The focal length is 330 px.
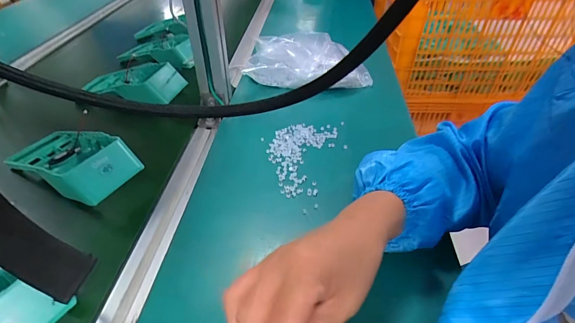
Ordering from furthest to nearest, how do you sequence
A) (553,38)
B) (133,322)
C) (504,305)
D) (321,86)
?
(553,38) → (133,322) → (504,305) → (321,86)

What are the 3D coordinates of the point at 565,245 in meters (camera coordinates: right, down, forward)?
(0.164, 0.049, 0.194)

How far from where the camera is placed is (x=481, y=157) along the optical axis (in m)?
0.331

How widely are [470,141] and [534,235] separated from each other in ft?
0.508

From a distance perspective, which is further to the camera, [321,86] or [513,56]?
[513,56]

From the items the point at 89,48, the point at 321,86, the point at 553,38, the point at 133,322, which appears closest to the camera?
the point at 321,86

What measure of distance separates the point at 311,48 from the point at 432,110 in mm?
808

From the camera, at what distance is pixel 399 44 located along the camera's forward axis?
1040 mm

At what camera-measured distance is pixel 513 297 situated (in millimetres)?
205

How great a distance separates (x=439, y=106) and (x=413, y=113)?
94 mm

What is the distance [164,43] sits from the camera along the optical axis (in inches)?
27.94

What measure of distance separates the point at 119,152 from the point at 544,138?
42.1 cm

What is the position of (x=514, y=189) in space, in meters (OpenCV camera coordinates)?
(0.189, 0.023, 0.275)

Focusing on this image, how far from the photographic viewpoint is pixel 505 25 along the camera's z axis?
3.458ft

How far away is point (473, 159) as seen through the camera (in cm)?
33.5

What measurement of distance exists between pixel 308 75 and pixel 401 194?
336 millimetres

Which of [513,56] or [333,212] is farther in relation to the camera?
[513,56]

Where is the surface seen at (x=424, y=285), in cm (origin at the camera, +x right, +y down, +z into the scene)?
(13.1, 11.9, 31.5)

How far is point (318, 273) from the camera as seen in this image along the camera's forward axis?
8.32 inches

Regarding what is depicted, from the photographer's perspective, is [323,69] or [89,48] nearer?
[323,69]

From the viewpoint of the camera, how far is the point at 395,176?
1.015 ft

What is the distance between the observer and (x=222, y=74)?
50.5 cm

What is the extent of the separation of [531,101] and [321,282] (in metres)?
0.241
